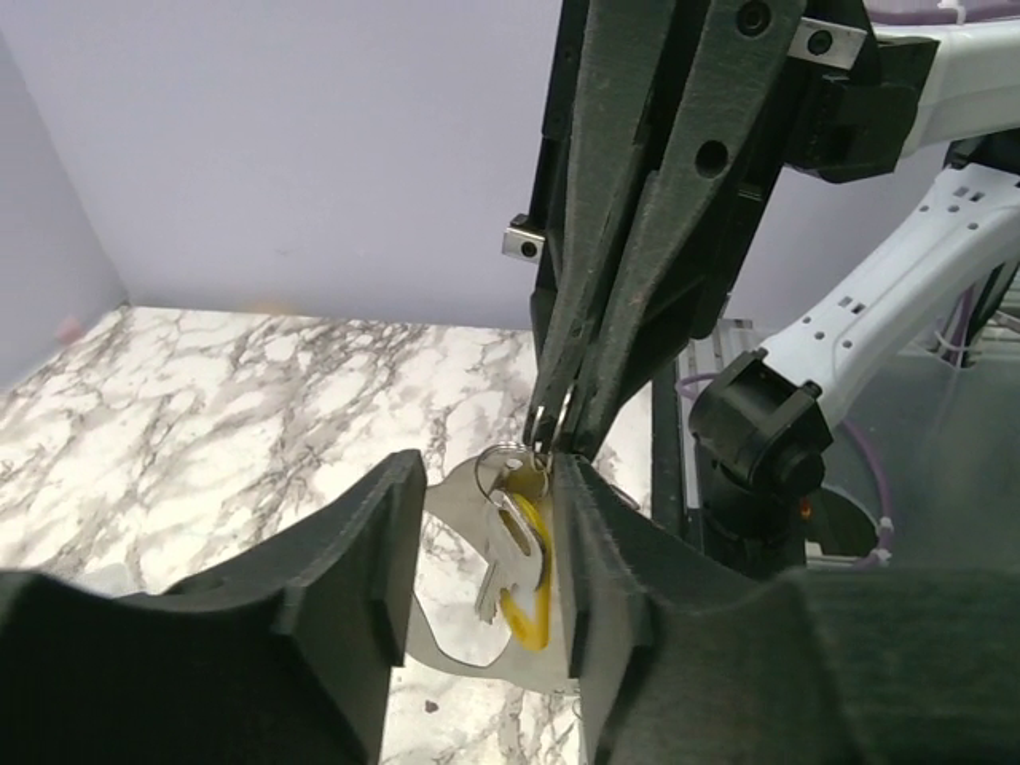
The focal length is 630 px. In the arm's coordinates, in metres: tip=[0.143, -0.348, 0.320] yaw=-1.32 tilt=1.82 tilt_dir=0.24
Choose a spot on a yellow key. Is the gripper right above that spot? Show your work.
Yellow key: pixel (541, 595)
Where the gripper would land: (490, 508)
Error right in the picture ≈ 0.012 m
Error up in the picture ≈ -0.010 m
Picture right, in the arm's axes = (cos(yaw), sin(yaw)) = (cos(-1.32), sin(-1.32)) = (0.248, -0.969)
Picture up, in the arm's axes = (-sin(yaw), cos(yaw)) = (0.969, 0.248)
Move = error right × picture right + error up × picture up = 0.012 × (0.248, -0.969) + (-0.010) × (0.969, 0.248) = (-0.007, -0.014) m
New position = tip + move = (0.143, -0.348) + (-0.007, -0.014) = (0.136, -0.362) m
Distance to move = √((-0.007)² + (-0.014)²) = 0.016 m
Lined up (within 0.02 m)? 0.016 < 0.02, so yes
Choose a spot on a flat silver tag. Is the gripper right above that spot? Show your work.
Flat silver tag: pixel (451, 625)
Where the gripper would land: (490, 508)
Error right in the picture ≈ -0.051 m
Error up in the picture ≈ 0.156 m (as if seen from straight overhead; perspective puts the point's pixel below the landing spot)
Picture right, in the arm's axes = (cos(yaw), sin(yaw)) = (cos(-1.32), sin(-1.32)) = (0.248, -0.969)
Picture up, in the arm's axes = (-sin(yaw), cos(yaw)) = (0.969, 0.248)
Move = error right × picture right + error up × picture up = -0.051 × (0.248, -0.969) + 0.156 × (0.969, 0.248) = (0.139, 0.088) m
New position = tip + move = (0.143, -0.348) + (0.139, 0.088) = (0.282, -0.260) m
Distance to move = √(0.139² + 0.088²) = 0.165 m
Lined up (within 0.02 m)? 0.165 ≥ 0.02, so no
